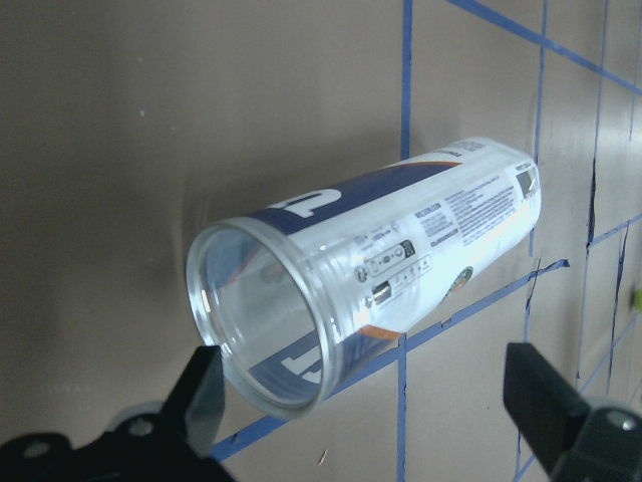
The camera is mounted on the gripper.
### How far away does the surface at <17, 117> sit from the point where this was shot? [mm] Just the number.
142

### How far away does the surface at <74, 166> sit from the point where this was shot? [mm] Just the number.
156

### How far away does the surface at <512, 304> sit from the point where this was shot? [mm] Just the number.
469

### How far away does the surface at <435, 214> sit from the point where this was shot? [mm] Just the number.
203

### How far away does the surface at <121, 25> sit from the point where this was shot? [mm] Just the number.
162

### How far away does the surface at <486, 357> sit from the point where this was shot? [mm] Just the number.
434

